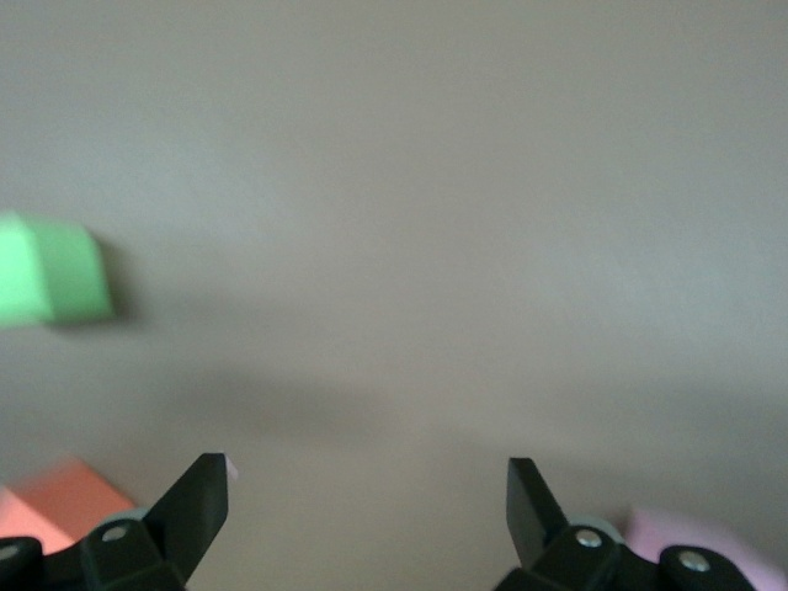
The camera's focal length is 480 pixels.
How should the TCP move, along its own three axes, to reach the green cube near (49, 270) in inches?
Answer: 8.5 to the left; 2.7 up; 5.9 forward
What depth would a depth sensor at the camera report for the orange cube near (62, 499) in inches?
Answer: 13.0
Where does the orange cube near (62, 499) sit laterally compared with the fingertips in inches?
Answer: 8.8 to the left
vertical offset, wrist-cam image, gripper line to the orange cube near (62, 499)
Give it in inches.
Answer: 3.6 down
